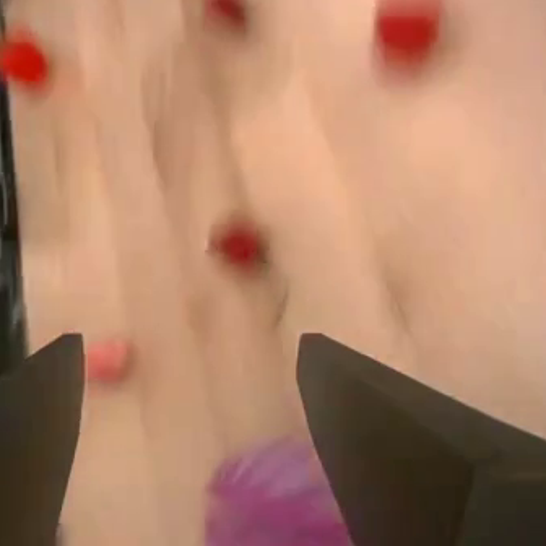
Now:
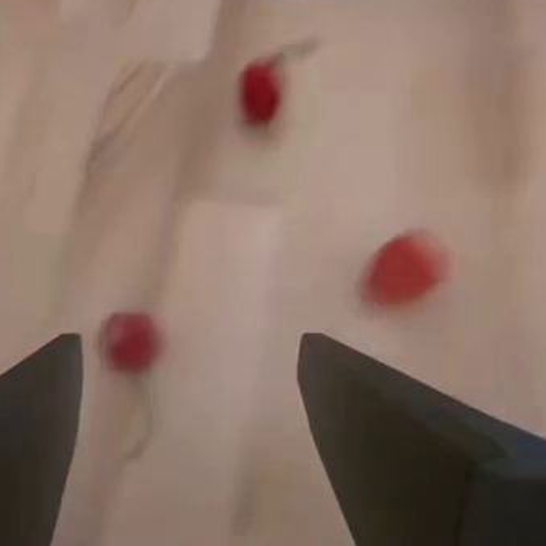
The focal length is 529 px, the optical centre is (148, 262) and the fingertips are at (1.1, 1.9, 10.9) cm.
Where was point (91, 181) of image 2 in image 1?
[163, 168]
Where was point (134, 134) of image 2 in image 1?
[171, 111]
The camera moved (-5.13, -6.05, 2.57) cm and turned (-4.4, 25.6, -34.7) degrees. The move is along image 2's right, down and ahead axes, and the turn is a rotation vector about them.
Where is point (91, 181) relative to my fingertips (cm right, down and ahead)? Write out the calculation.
Same point in image 1: (163, 168)
Lens distortion: small
Without the rotation = (163, 168) rotated by (4.4, -25.6, 34.7) degrees = (-2, 73)
Disparity in y = 73 - 181 = -108 px
Pixels from centre = 73 - 262 = -189 px
Depth = (focal length * move down - pixels from centre * move ahead) / disparity = (529 * (-6.05) - (-189) * 2.57) / (-108) = (-3200.45 - (-485.73)) / (-108) = -2714.72 / (-108) = 25.1 cm
Right of the camera = (x - centre x) * depth / focal length = (91 - 148) * 25.1 / 529 = -2.7 cm
Down from the camera = (y - centre y) * depth / focal length = (181 - 262) * 25.1 / 529 = -3.8 cm
From the fingertips = (right, down, depth) - fingertips = (-2.7, -3.8, 25.1) - (1.1, 1.9, 10.9) = (-3.8, -5.7, 14.2) cm
Between the fingers? no
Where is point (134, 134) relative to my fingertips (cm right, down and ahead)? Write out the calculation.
Same point in image 1: (171, 111)
Lens distortion: small
Without the rotation = (171, 111) rotated by (4.4, -25.6, 34.7) degrees = (41, 31)
Disparity in y = 31 - 134 = -103 px
Pixels from centre = 31 - 262 = -231 px
Depth = (focal length * move down - pixels from centre * move ahead) / disparity = (529 * (-6.05) - (-231) * 2.57) / (-103) = (-3200.45 - (-593.67)) / (-103) = -2606.78 / (-103) = 25.3 cm
Right of the camera = (x - centre x) * depth / focal length = (134 - 148) * 25.3 / 529 = -0.7 cm
Down from the camera = (y - centre y) * depth / focal length = (134 - 262) * 25.3 / 529 = -6.1 cm
From the fingertips = (right, down, depth) - fingertips = (-0.7, -6.1, 25.3) - (1.1, 1.9, 10.9) = (-1.8, -8.0, 14.4) cm
Between the fingers? no
